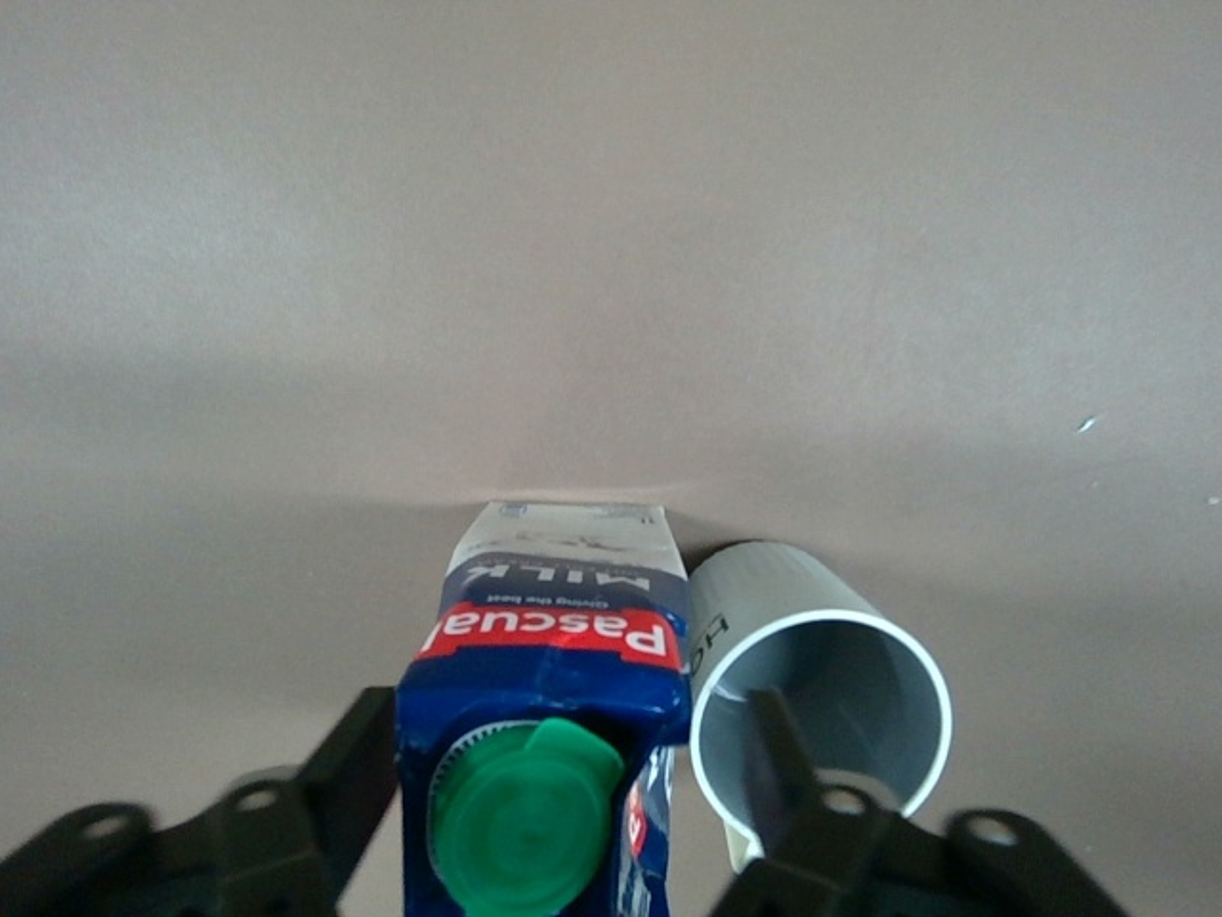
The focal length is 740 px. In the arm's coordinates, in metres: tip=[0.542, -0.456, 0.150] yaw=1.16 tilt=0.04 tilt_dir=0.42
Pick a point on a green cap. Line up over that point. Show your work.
Green cap: at (520, 816)
Going straight down, the gripper lands at: (570, 746)
Gap right in the picture ≈ -0.008 m
Gap up in the picture ≈ 0.003 m
Picture right, in the arm's axes = (cos(yaw), sin(yaw)) = (cos(1.16), sin(1.16)) = (0.399, 0.917)
Picture up, in the arm's axes = (-sin(yaw), cos(yaw)) = (-0.917, 0.399)
Move = gap right · picture right + gap up · picture up = -0.008 · (0.399, 0.917) + 0.003 · (-0.917, 0.399) = (-0.006, -0.006) m
New position = tip + move = (0.542, -0.456) + (-0.006, -0.006) = (0.536, -0.462) m
Distance to move = √((-0.006)² + (-0.006)²) = 0.008 m
Lined up before the move (within 0.02 m)? 0.008 < 0.02, so yes
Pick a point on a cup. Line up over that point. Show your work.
Cup: at (778, 621)
Going straight down, the gripper lands at: (570, 746)
Gap right in the picture ≈ 0.061 m
Gap up in the picture ≈ 0.007 m
Picture right, in the arm's axes = (cos(yaw), sin(yaw)) = (cos(1.16), sin(1.16)) = (0.399, 0.917)
Picture up, in the arm's axes = (-sin(yaw), cos(yaw)) = (-0.917, 0.399)
Move = gap right · picture right + gap up · picture up = 0.061 · (0.399, 0.917) + 0.007 · (-0.917, 0.399) = (0.018, 0.059) m
New position = tip + move = (0.542, -0.456) + (0.018, 0.059) = (0.560, -0.397) m
Distance to move = √(0.018² + 0.059²) = 0.062 m
Lined up before the move (within 0.02 m)? 0.062 ≥ 0.02, so no
